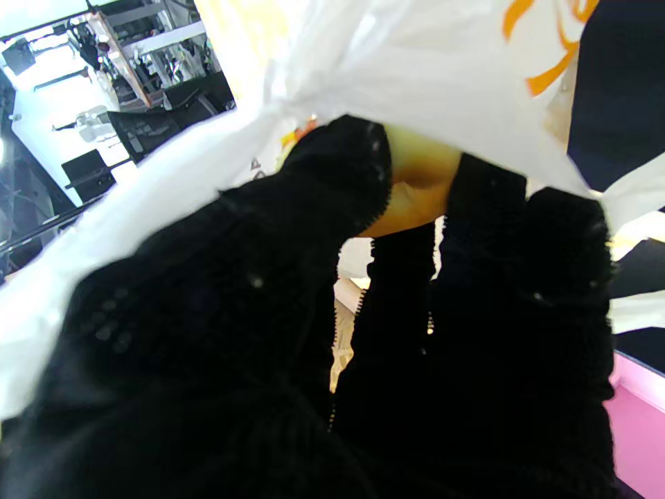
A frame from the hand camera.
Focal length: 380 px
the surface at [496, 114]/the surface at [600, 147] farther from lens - The surface at [600, 147].
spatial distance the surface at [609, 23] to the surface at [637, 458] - 23.9 cm.
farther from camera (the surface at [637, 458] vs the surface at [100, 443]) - The surface at [637, 458].
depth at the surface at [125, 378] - 5.8 cm.
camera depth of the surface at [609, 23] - 13.7 cm.
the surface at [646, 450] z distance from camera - 21.5 cm.
